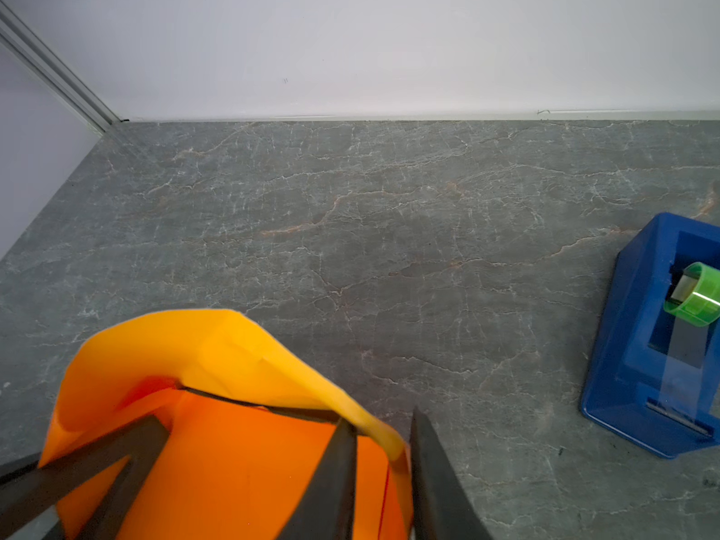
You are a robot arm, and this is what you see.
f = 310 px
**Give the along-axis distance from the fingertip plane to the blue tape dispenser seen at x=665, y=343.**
Roughly 3.9 in.

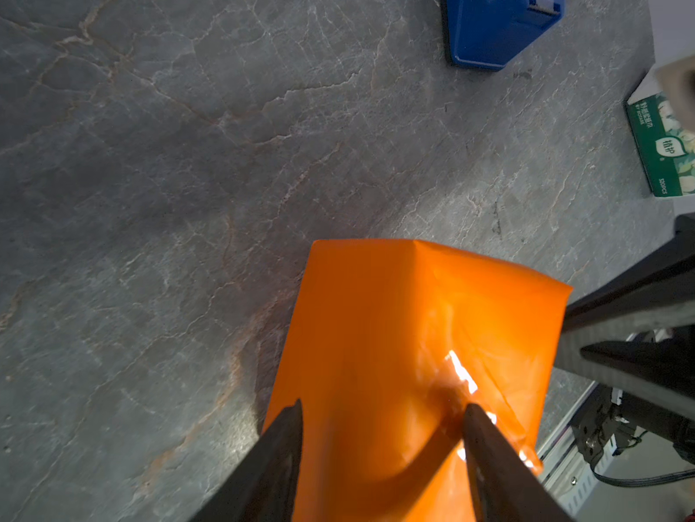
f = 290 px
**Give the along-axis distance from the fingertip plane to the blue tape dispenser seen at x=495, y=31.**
Roughly 7.5 in.

